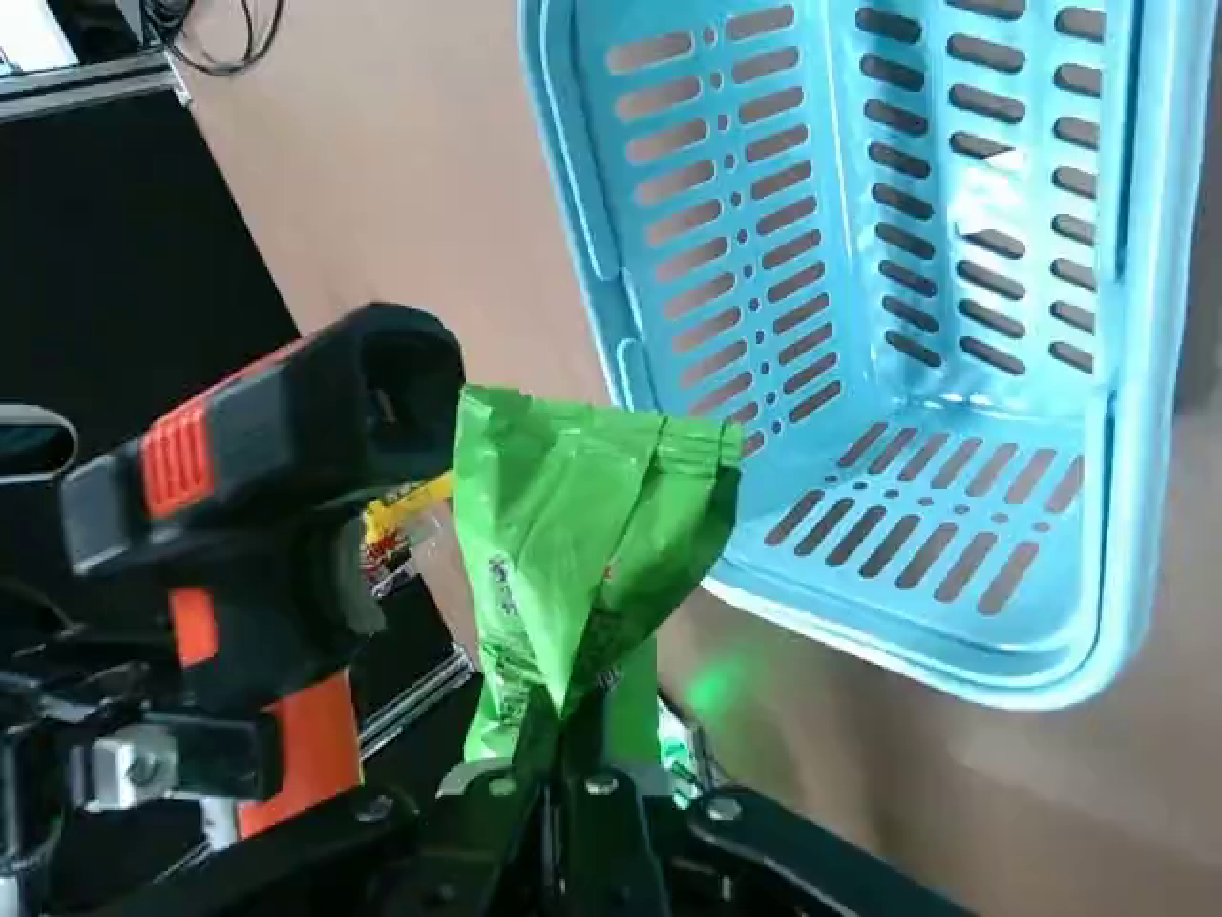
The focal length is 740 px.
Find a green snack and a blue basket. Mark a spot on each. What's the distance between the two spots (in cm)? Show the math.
Green snack: pixel (592, 511), depth ≈ 13.7 cm
Blue basket: pixel (881, 234), depth ≈ 42.2 cm
Difference in the image plane ≈ 21.0 cm
Depth difference = 42.2 − 13.7 = 28.5 cm
Distance = √(difference in the image plane² + depth difference²) = √(21.0² + 28.5²) = 35.4 cm
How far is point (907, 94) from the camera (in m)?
0.374
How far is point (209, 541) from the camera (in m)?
0.201
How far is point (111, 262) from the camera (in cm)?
110.0
